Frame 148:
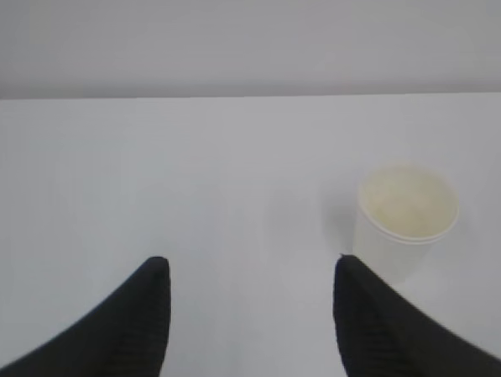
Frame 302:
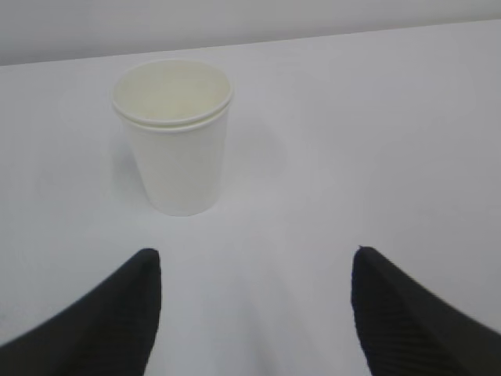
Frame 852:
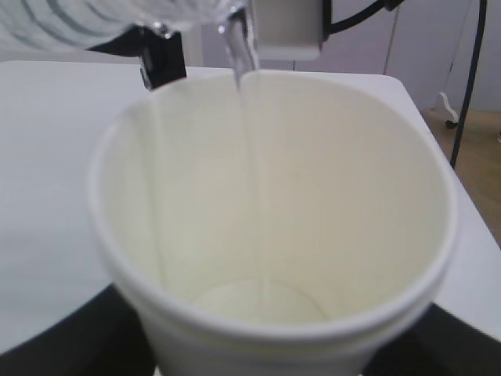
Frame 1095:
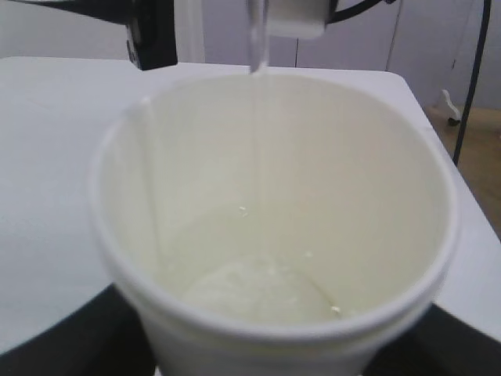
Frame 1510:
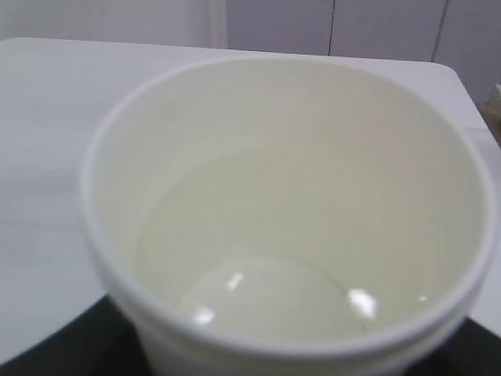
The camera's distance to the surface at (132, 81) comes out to 18.6 in.
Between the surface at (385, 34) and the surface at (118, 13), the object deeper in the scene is the surface at (385, 34).
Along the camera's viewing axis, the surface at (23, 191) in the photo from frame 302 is 10.6 in out.
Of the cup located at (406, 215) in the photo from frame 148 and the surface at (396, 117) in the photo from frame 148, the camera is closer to the cup located at (406, 215) in the photo from frame 148.
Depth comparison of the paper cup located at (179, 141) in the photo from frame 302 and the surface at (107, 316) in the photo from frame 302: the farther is the paper cup located at (179, 141) in the photo from frame 302.
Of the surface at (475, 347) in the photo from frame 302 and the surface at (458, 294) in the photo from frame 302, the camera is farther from the surface at (458, 294) in the photo from frame 302.
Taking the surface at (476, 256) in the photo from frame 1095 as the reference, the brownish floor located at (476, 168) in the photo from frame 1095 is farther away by 52.1 in.
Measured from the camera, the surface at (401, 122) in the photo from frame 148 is 19.1 in away.
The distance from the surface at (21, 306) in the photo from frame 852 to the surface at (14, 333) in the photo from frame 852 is 0.8 in.
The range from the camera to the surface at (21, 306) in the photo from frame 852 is 10.3 in.
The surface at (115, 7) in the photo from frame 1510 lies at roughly 26.2 in from the camera.
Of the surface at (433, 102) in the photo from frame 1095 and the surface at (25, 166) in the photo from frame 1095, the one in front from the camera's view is the surface at (25, 166) in the photo from frame 1095.
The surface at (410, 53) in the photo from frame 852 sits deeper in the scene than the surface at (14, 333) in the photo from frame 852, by 63.4 in.
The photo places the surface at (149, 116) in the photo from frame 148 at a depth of 19.7 in.
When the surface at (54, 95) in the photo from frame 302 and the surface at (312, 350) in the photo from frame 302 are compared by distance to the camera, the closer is the surface at (312, 350) in the photo from frame 302.
